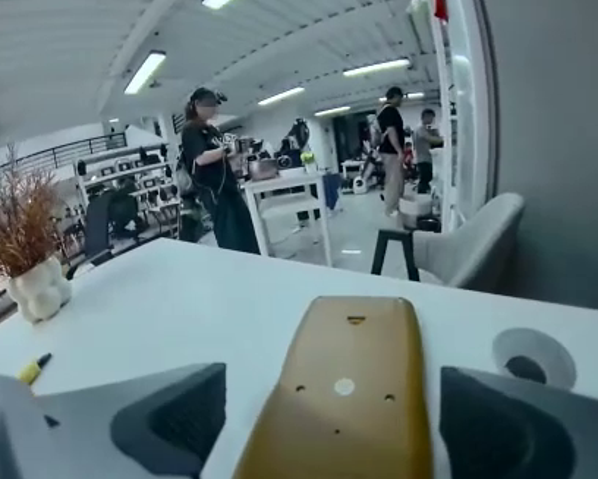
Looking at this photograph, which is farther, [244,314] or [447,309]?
[244,314]

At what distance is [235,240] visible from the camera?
1669mm

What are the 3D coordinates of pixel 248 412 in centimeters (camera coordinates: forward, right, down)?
(10.7, -3.2, 9.9)

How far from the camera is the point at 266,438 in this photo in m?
0.075

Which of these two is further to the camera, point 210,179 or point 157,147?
point 157,147

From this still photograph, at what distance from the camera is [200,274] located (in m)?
0.309

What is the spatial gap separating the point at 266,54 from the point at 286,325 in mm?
4451

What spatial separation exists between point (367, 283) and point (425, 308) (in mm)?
66

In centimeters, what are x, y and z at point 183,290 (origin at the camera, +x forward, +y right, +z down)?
(27.0, -14.9, 6.3)

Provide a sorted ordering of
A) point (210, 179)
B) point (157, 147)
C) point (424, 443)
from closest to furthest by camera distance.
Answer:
point (424, 443)
point (210, 179)
point (157, 147)

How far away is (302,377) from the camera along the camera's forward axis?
10.3 centimetres

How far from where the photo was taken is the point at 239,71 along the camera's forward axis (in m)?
3.602

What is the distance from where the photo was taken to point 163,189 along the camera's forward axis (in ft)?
13.727

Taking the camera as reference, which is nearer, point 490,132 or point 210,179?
point 490,132

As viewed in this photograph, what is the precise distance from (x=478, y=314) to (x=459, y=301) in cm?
2.1

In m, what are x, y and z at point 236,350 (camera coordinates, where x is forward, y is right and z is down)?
(0.158, -0.050, 0.084)

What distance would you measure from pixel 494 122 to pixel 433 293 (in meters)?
0.469

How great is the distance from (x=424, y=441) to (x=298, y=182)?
5.186 ft

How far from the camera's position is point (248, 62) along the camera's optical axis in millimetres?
3374

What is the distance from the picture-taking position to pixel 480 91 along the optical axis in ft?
1.100

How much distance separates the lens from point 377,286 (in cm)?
20.3

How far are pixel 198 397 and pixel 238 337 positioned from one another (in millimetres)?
110

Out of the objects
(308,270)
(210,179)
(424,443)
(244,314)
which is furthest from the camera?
(210,179)
